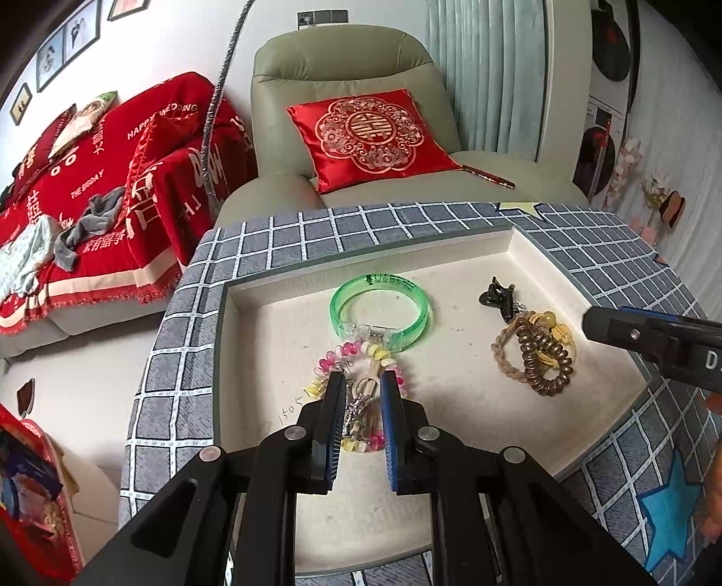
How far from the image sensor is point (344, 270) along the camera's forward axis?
0.772 ft

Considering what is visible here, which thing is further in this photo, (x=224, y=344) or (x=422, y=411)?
(x=224, y=344)

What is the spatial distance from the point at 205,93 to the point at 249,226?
3.808 ft

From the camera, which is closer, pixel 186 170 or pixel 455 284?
pixel 455 284

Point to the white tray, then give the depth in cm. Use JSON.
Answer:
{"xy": [519, 246], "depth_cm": 25.5}

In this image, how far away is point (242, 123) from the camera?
1057mm

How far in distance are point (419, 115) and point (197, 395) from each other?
96.6cm

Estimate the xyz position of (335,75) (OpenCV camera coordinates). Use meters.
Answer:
(-0.102, -0.835, 0.735)

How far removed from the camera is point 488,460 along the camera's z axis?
0.068 metres

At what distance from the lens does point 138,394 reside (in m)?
0.171

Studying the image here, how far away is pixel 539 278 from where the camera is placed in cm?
23.8

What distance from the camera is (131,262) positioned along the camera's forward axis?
23.54 inches

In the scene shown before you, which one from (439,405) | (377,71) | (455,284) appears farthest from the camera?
(377,71)

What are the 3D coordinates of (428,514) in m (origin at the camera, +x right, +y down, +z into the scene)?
(0.035, 0.113, 0.119)

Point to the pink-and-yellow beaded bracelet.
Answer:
(357, 350)

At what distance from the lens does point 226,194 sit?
903mm

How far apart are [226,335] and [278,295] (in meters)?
0.061

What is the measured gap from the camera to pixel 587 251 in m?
0.284

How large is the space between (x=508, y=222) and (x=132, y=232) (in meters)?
0.832
